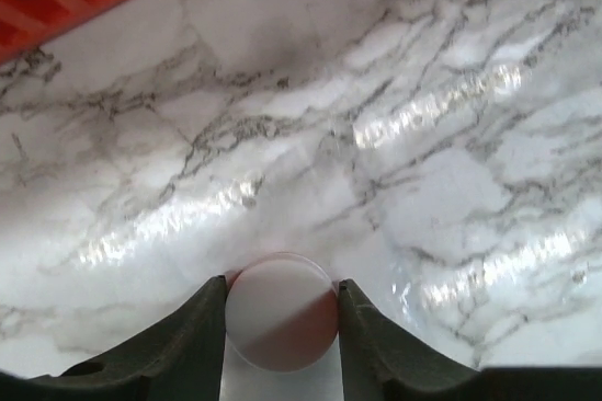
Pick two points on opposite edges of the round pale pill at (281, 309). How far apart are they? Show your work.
Actual size ≈ 4.1 cm
Opposite edges: (281, 253), (281, 371)
Size in the image = 371 − 253 = 118 px
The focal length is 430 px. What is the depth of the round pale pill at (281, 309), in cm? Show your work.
Distance from the camera = focal length × actual size / size in the image = 430 × 4.1 / 118 = 14.9 cm
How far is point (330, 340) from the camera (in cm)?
14.6
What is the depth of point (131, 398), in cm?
6.5
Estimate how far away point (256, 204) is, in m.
0.152
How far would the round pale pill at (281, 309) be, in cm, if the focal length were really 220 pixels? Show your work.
Distance from the camera = focal length × actual size / size in the image = 220 × 4.1 / 118 = 7.6 cm
